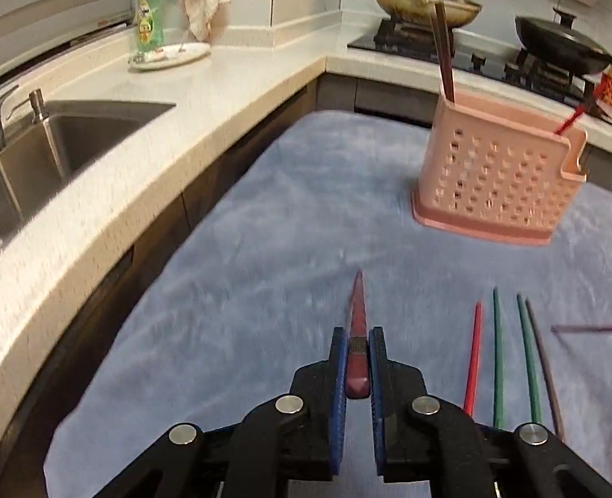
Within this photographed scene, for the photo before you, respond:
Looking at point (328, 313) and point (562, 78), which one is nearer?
point (328, 313)

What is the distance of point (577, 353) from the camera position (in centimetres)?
25.2

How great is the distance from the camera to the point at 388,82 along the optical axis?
702 mm

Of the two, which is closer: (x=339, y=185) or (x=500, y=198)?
(x=500, y=198)

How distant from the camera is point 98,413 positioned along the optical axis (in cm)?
21.2

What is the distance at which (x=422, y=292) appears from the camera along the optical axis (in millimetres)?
309

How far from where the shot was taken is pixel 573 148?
30.5 cm

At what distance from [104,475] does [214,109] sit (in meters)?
0.448

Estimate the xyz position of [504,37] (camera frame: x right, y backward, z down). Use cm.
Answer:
(68.5, -93.7, -77.5)

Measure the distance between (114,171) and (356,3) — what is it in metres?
1.167

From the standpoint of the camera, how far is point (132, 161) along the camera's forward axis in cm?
35.6

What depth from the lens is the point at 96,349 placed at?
29.1 cm

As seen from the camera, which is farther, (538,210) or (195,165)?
(195,165)

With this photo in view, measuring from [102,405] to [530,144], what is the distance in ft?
1.441

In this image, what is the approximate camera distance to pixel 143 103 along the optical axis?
0.487 m

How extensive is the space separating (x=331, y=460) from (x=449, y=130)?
0.309 m

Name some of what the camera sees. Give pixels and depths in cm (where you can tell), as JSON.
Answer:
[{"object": "dark red chopstick", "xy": [358, 301]}, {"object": "blue cloth", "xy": [255, 247], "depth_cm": 34.5}, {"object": "steel sink", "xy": [46, 145]}, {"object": "pink perforated holder", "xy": [499, 173], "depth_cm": 30.9}]

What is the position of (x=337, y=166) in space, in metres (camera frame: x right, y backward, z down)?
(0.040, -0.454, -0.110)
